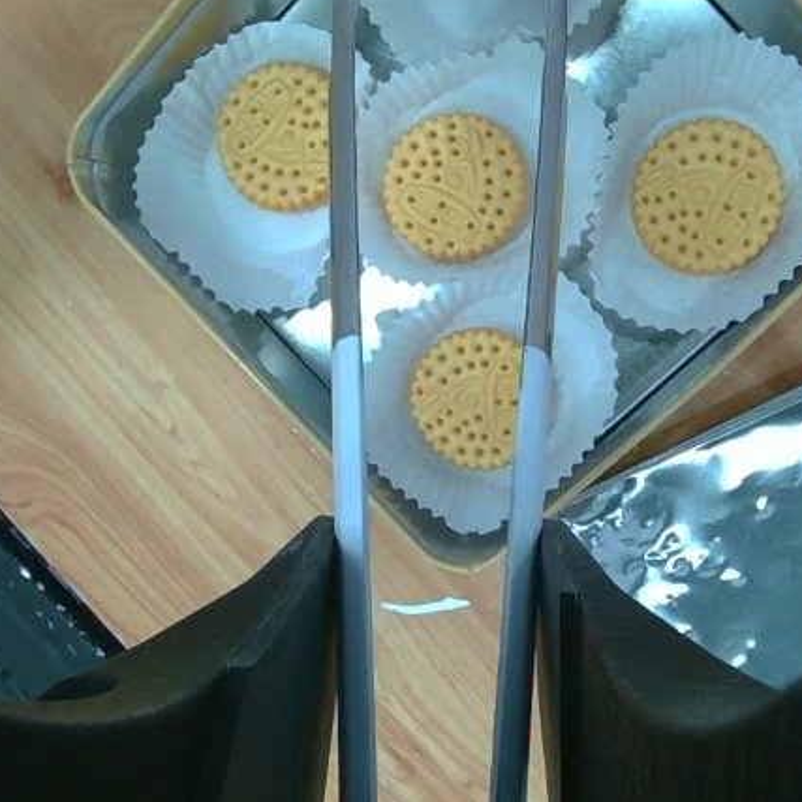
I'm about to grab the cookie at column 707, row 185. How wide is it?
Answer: about 4.7 cm
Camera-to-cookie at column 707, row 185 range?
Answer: about 25.4 cm
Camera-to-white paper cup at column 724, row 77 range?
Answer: about 23.7 cm
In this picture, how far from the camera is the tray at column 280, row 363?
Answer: about 27.4 cm
